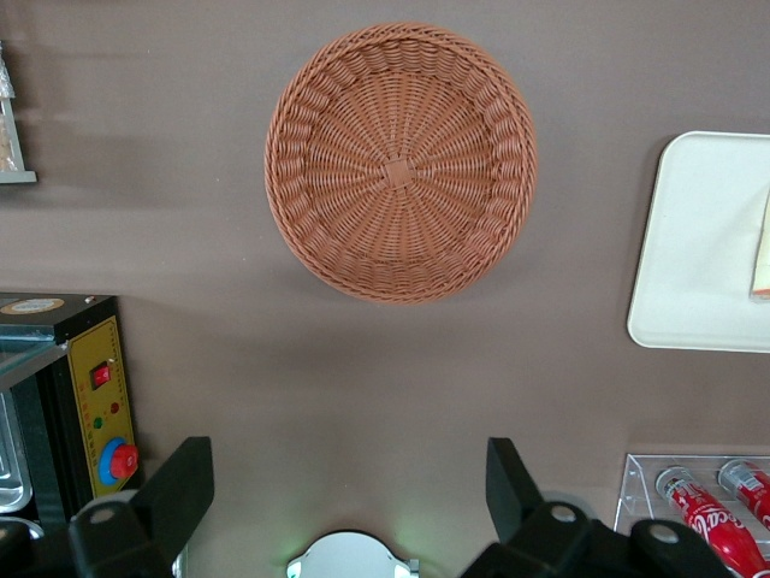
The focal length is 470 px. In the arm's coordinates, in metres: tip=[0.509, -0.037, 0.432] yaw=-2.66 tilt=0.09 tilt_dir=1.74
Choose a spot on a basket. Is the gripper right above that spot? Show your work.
Basket: at (400, 177)
Spot straight below the gripper: (385, 252)
Error right in the image: about 0.017 m
Error up in the image: about 0.089 m
Image right, in the arm's axes = (cos(yaw), sin(yaw)) = (cos(-2.66), sin(-2.66)) = (-0.886, -0.463)
Image up, in the arm's axes = (-sin(yaw), cos(yaw)) = (0.463, -0.886)
Move = error right * image right + error up * image up = 0.017 * (-0.886, -0.463) + 0.089 * (0.463, -0.886) = (0.026, -0.087) m
Target = tip + move = (0.509, -0.037) + (0.026, -0.087) = (0.535, -0.124) m
Distance to move = sqrt(0.026^2 + (-0.087)^2) = 0.091 m
Lined up (within 0.02 m)? 0.091 >= 0.02, so no
